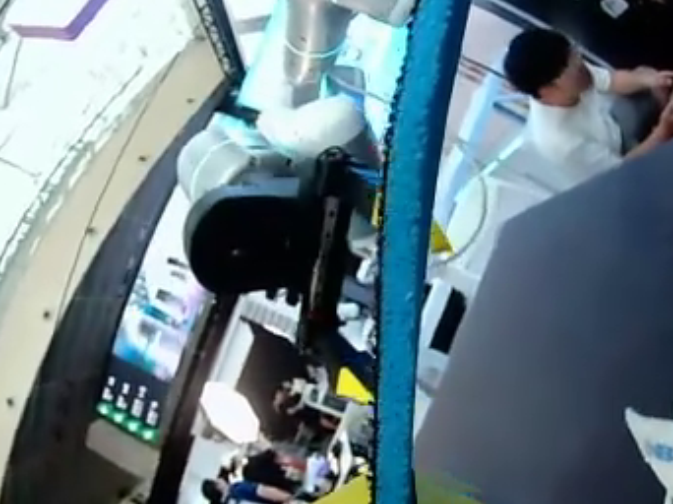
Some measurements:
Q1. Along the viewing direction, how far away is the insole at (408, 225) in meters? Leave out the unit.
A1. 0.06

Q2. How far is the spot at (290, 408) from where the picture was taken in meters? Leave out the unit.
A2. 5.89

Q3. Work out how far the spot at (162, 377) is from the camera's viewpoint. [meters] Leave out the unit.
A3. 6.01

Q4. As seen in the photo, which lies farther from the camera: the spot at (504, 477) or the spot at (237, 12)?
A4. spot at (237, 12)

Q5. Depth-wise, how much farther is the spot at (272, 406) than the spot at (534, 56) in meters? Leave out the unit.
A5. 4.67

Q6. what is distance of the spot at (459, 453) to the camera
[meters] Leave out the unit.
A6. 0.69

